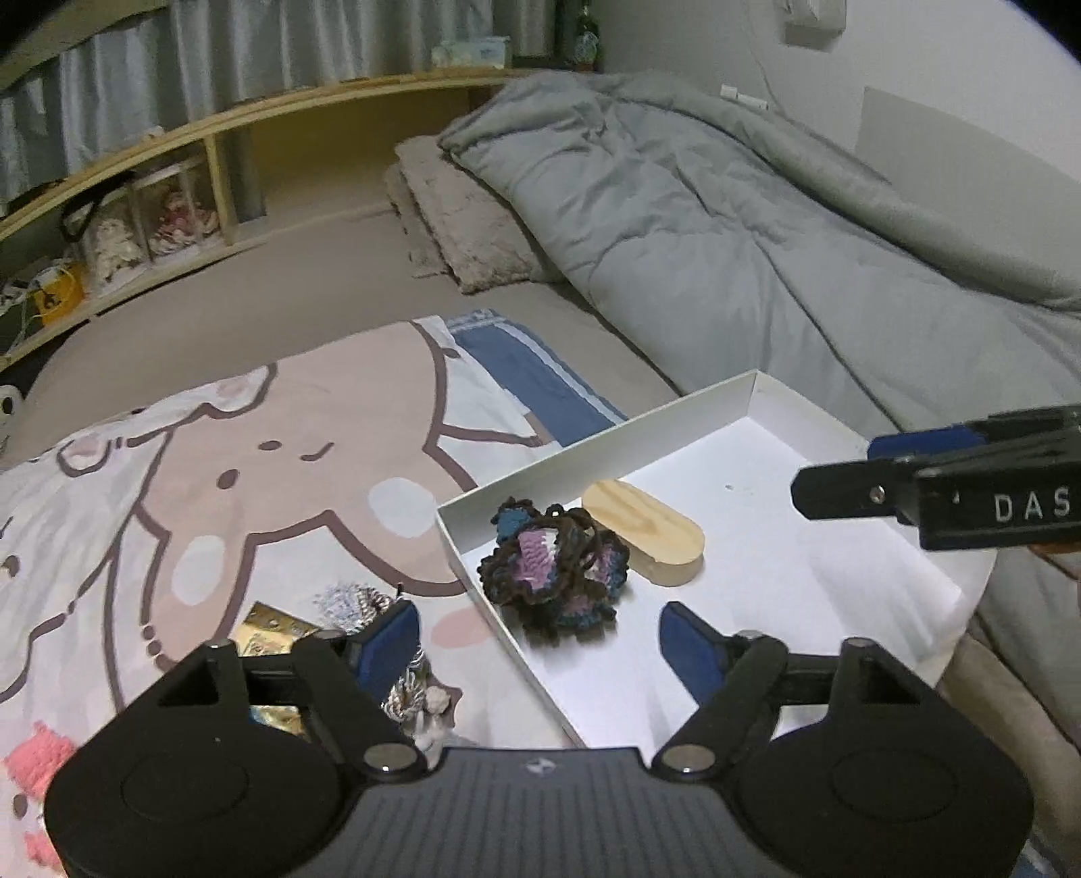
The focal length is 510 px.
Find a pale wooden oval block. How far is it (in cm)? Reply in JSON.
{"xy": [666, 544], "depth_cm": 31.2}
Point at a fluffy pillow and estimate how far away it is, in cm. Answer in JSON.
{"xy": [482, 239], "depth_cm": 66.2}
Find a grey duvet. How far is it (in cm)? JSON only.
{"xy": [726, 236], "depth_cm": 51.2}
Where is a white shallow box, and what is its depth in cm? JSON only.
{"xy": [722, 452], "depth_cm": 40.8}
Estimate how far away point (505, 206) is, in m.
0.663
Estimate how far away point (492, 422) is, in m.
0.417
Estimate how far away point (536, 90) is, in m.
0.597
